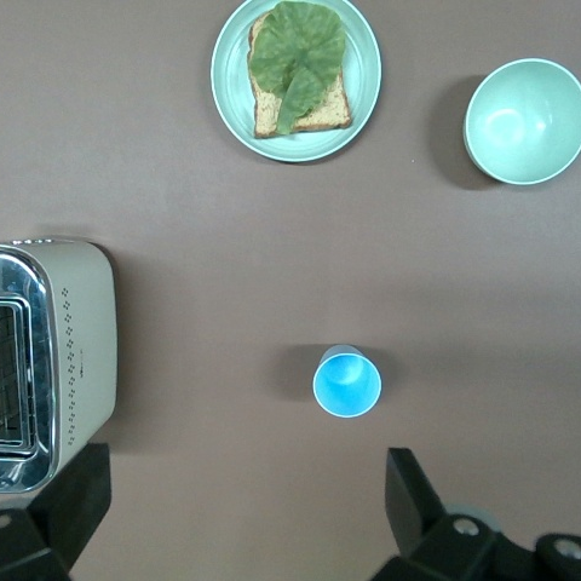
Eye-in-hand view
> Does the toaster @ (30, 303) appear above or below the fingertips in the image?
Above
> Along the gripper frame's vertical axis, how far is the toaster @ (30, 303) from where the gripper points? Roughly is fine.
Up: 3 centimetres
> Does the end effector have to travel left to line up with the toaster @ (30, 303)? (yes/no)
Yes
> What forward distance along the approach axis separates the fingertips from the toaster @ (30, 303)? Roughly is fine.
28 centimetres
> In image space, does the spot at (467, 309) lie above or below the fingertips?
Above
